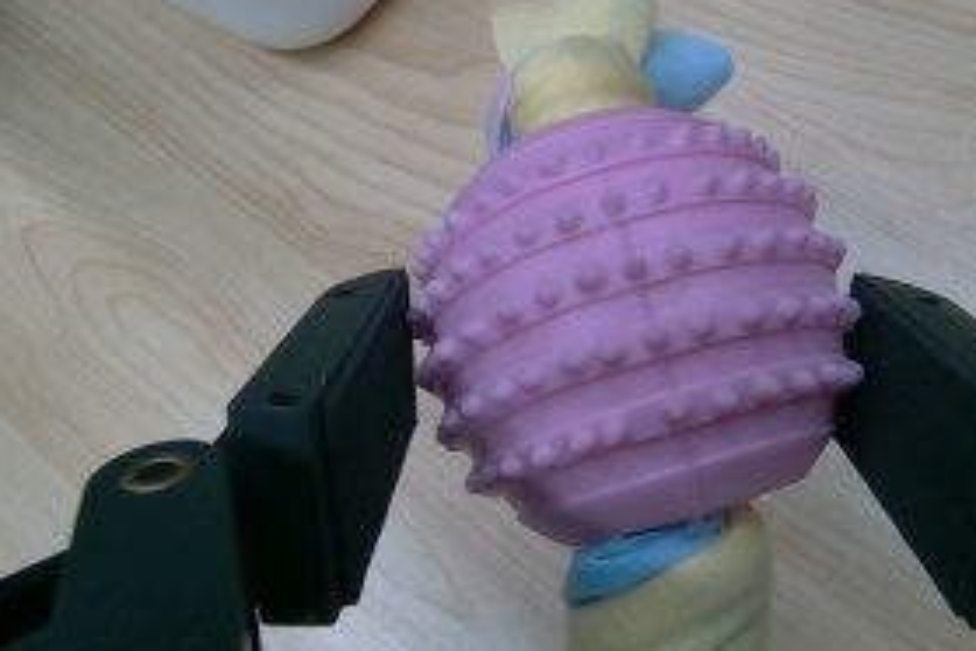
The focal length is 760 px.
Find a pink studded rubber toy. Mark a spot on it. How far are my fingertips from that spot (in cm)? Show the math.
Where the fingertips would meet: at (625, 345), depth ≈ 11.2 cm
Pink studded rubber toy: at (634, 316), depth ≈ 7.8 cm
Forward = object depth − fingertip depth = 7.8 − 11.2 = -3.4 cm
Right of the fingertips ≈ -0.2 cm
Down from the fingertips ≈ -0.5 cm
Straight-line distance = √(forward² + right² + down²) = √((-3.4)² + (-0.2)² + (-0.5)²) = 3.4 cm
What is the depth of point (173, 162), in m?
0.254
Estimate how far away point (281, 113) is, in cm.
25.3
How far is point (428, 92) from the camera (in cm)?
24.3
